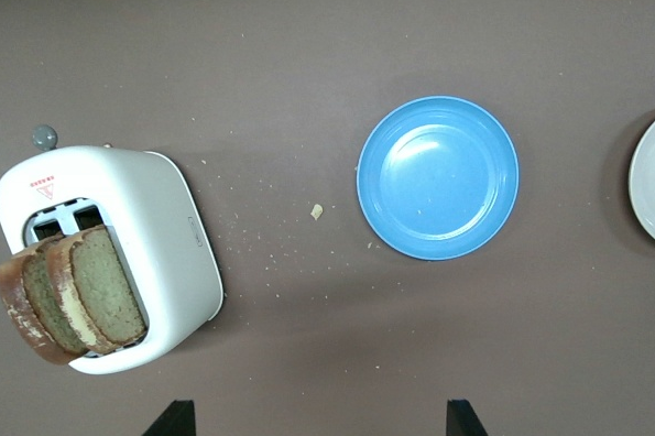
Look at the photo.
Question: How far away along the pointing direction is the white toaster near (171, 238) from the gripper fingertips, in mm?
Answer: about 292 mm

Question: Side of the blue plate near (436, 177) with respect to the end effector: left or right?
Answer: right

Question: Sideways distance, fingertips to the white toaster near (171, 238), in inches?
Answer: 7.0 in left

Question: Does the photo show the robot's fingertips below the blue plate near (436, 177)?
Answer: yes

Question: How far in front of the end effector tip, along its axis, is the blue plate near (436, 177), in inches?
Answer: about 15.0 in

